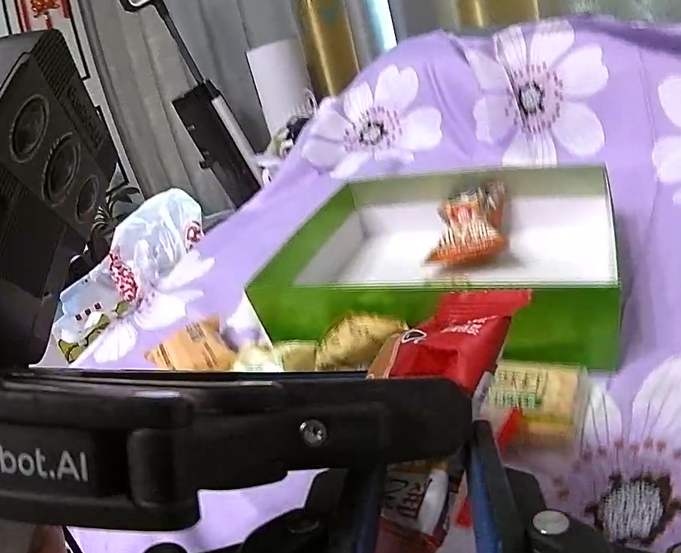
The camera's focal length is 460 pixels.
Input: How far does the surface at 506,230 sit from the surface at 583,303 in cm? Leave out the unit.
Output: 22
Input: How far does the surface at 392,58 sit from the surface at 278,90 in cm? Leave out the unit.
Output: 58
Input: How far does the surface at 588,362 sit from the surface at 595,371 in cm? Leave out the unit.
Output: 1
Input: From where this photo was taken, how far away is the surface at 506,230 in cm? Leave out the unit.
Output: 44
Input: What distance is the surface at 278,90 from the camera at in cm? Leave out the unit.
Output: 127
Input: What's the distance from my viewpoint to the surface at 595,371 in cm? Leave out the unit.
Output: 26
